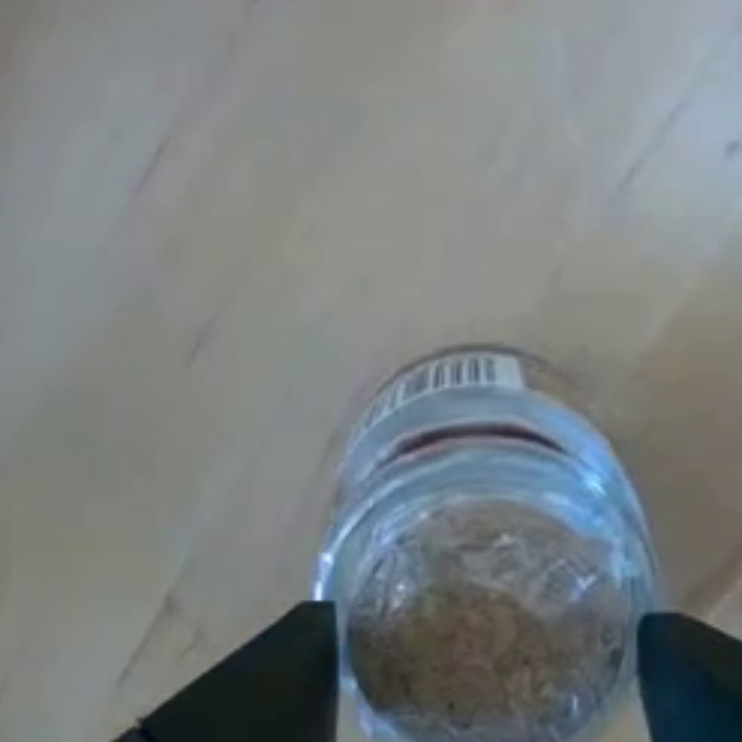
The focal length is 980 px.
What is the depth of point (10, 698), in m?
0.175
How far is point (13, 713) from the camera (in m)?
0.176
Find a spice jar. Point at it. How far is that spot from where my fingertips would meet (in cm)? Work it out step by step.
Where the fingertips would meet: pixel (495, 647), depth ≈ 11.0 cm
Spice jar: pixel (488, 569), depth ≈ 10.0 cm
Forward = object depth − fingertip depth = 10.0 − 11.0 = -1.0 cm
Right of the fingertips ≈ -0.2 cm
Down from the fingertips ≈ -1.0 cm
Total distance = √(forward² + right² + down²) = √((-1.0)² + (-0.2)² + (-1.0)²) = 1.4 cm
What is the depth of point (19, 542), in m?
0.164
